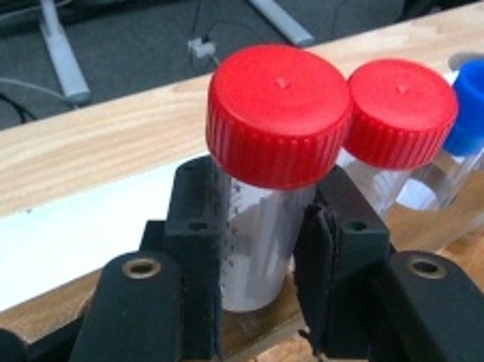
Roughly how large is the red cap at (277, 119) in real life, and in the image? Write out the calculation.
Actual size ~ 2.2 cm
Endpoints: (270, 188), (286, 45)
Size in the image = sqrt((286 - 270)**2 + (188 - 45)**2) = 144 px
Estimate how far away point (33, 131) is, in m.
0.307
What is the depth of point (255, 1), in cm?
164.3
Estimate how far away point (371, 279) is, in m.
0.075
